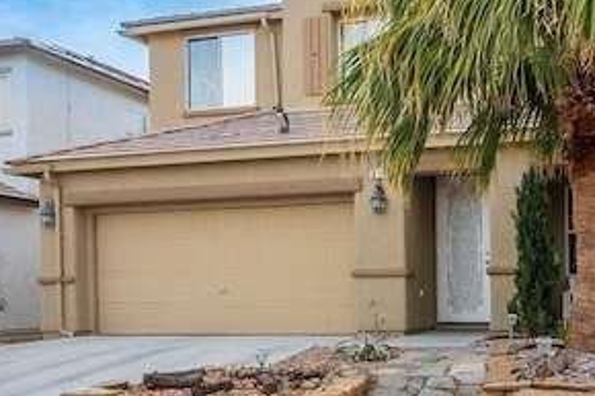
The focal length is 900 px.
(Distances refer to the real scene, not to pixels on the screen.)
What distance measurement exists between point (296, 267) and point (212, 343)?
6.06 ft

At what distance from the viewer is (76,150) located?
1564 centimetres

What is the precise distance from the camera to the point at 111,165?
14.9m

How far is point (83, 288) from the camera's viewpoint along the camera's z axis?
1529 centimetres

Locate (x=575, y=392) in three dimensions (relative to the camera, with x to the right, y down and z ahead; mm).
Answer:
(1996, 1400, 6350)

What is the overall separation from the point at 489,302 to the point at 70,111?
12.3 m

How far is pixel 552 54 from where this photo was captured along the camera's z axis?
21.5ft

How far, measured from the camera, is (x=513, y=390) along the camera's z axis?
21.3 feet

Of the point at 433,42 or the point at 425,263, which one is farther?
the point at 425,263

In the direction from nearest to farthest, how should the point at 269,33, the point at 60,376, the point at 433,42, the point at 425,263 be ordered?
the point at 433,42 → the point at 60,376 → the point at 425,263 → the point at 269,33

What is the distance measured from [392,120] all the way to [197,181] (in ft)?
22.8

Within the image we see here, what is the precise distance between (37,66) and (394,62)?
15045mm

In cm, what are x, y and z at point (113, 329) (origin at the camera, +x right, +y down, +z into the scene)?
(-306, 220, 1530)

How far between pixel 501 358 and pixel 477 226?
5.65 meters

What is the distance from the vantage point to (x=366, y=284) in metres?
13.0

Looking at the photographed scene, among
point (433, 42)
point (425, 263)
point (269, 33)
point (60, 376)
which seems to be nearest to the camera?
point (433, 42)

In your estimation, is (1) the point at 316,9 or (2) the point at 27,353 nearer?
(2) the point at 27,353

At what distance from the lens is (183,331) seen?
14.7m

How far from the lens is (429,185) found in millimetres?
13911

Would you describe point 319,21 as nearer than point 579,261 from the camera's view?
No

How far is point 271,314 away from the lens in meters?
14.1

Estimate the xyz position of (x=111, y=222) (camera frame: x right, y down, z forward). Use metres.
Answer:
(-3.12, 0.41, 15.41)

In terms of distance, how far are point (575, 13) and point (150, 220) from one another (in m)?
10.2
